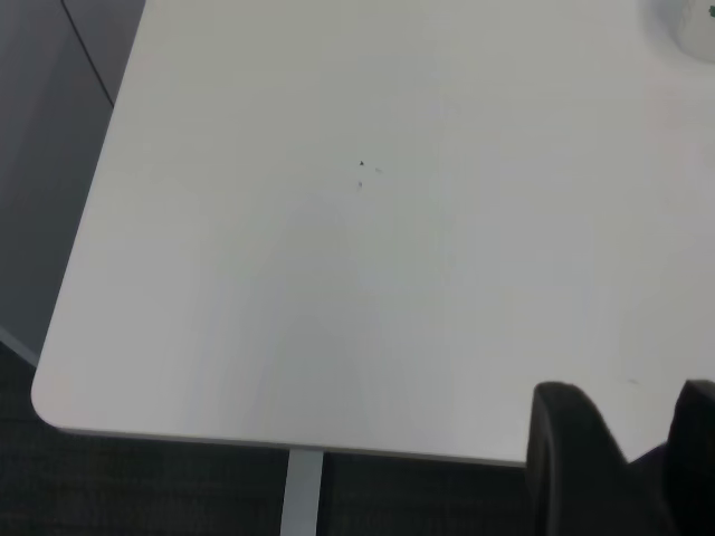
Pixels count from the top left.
Question: what's the real distance the point at x=159, y=60 to the point at x=505, y=153
(in mm) Just the number.
Answer: 321

Question: What's the depth of the point at x=423, y=315 in this frame? (in mm) Just the number.
Answer: 506

Question: What's the camera's distance to the point at x=159, y=60? (in mm) Just the number.
Answer: 623

Question: So how far is the point at x=354, y=36 from the point at x=423, y=315? (in mm) Just the number.
Answer: 284

Question: Quick check: how far is the point at x=674, y=296 from the point at x=237, y=204? (in mm) Just the number.
Answer: 342

